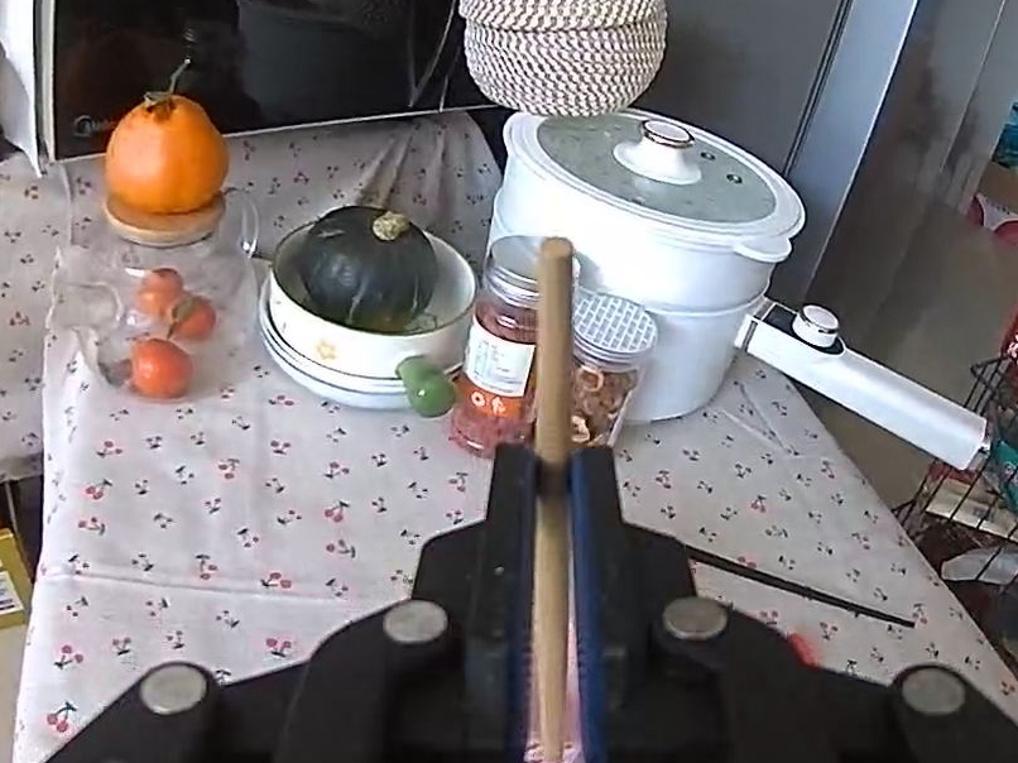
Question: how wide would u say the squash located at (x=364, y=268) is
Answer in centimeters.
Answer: Around 9.9 centimeters across.

